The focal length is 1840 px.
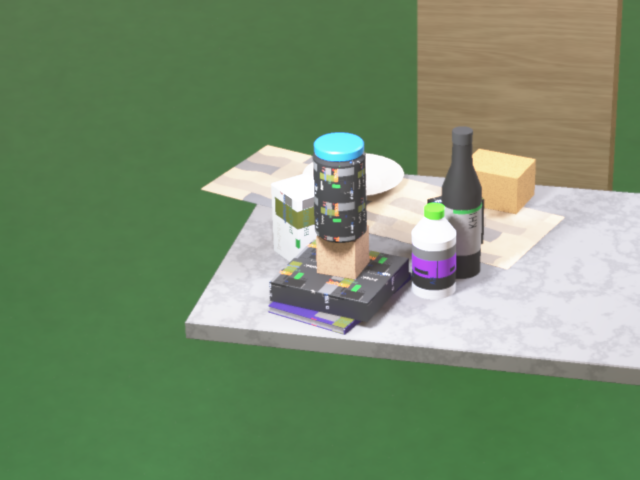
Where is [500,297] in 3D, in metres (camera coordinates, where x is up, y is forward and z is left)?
(-0.085, 2.712, -0.266)

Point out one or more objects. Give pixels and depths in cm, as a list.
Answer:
- jar (339, 188): 260.1 cm

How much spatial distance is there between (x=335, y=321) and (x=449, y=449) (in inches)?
56.58

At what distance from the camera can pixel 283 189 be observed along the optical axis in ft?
9.148

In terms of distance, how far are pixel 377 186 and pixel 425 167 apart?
1.501m

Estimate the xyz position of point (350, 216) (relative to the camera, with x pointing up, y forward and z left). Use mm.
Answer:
(34, 2625, -44)

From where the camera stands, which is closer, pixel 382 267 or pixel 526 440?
pixel 382 267

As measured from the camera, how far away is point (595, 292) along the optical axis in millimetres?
2719

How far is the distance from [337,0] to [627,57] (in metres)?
1.117

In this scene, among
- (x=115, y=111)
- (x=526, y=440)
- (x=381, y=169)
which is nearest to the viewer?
(x=381, y=169)

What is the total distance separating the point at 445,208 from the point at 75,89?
130.73 inches

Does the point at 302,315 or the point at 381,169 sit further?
the point at 381,169

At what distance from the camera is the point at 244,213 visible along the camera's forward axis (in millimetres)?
5056

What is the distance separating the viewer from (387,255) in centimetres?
274.3

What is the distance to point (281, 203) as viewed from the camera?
9.174 feet

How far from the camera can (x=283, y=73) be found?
5.950 metres

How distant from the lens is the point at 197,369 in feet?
14.212

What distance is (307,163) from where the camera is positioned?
10.304 ft
